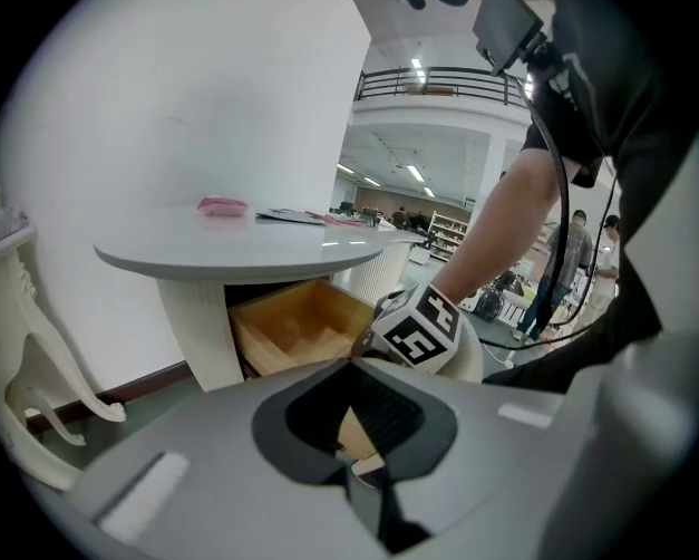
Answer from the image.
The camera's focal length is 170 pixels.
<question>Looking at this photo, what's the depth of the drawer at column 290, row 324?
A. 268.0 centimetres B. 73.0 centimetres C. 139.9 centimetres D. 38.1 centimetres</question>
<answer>D</answer>
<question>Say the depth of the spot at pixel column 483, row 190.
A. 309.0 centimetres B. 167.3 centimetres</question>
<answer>B</answer>
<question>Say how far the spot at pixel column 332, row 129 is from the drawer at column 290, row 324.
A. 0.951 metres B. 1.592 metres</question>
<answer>A</answer>
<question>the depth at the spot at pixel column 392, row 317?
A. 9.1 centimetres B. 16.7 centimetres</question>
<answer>B</answer>
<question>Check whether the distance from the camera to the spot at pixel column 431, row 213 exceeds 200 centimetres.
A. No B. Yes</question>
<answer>B</answer>
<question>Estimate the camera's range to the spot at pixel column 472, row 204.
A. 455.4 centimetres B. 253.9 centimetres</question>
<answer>A</answer>
